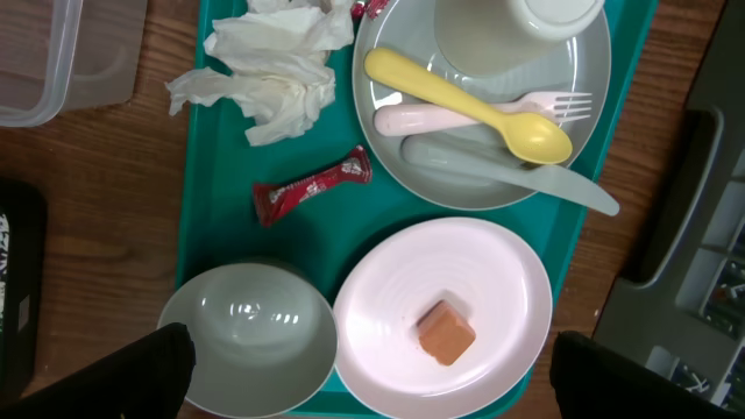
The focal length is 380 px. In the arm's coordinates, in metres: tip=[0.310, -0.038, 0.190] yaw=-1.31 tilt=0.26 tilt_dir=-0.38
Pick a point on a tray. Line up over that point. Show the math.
Tray: pixel (334, 227)
Where the gripper would land: (330, 192)
Gap right in the image ≈ 0.002 m
Gap up in the image ≈ -0.027 m
Image right, in the arm's axes = (cos(yaw), sin(yaw)) = (cos(-1.31), sin(-1.31)) = (0.258, -0.966)
Image up, in the arm's axes = (-sin(yaw), cos(yaw)) = (0.966, 0.258)
Move = gap right · image right + gap up · image up = 0.002 · (0.258, -0.966) + (-0.027) · (0.966, 0.258) = (-0.026, -0.009) m
Goal = tip + move = (0.310, -0.038) + (-0.026, -0.009) = (0.284, -0.047) m
Distance to move = √((-0.026)² + (-0.009)²) = 0.028 m
Already lined up (within 0.02 m)? 0.028 ≥ 0.02, so no
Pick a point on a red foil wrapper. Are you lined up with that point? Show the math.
Red foil wrapper: pixel (275, 198)
Where the gripper would land: (330, 192)
Gap right in the image ≈ -0.038 m
Gap up in the image ≈ 0.002 m
Image right, in the arm's axes = (cos(yaw), sin(yaw)) = (cos(-1.31), sin(-1.31)) = (0.258, -0.966)
Image up, in the arm's axes = (-sin(yaw), cos(yaw)) = (0.966, 0.258)
Move = gap right · image right + gap up · image up = -0.038 · (0.258, -0.966) + 0.002 · (0.966, 0.258) = (-0.008, 0.037) m
Goal = tip + move = (0.310, -0.038) + (-0.008, 0.037) = (0.302, -0.001) m
Distance to move = √((-0.008)² + 0.037²) = 0.038 m
Lined up (within 0.02 m)? 0.038 ≥ 0.02, so no
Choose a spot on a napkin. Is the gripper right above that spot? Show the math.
Napkin: pixel (272, 44)
Where the gripper would land: (330, 192)
Gap right in the image ≈ -0.033 m
Gap up in the image ≈ 0.094 m
Image right, in the arm's axes = (cos(yaw), sin(yaw)) = (cos(-1.31), sin(-1.31)) = (0.258, -0.966)
Image up, in the arm's axes = (-sin(yaw), cos(yaw)) = (0.966, 0.258)
Move = gap right · image right + gap up · image up = -0.033 · (0.258, -0.966) + 0.094 · (0.966, 0.258) = (0.082, 0.056) m
Goal = tip + move = (0.310, -0.038) + (0.082, 0.056) = (0.392, 0.018) m
Distance to move = √(0.082² + 0.056²) = 0.099 m
Lined up (within 0.02 m)? 0.099 ≥ 0.02, so no
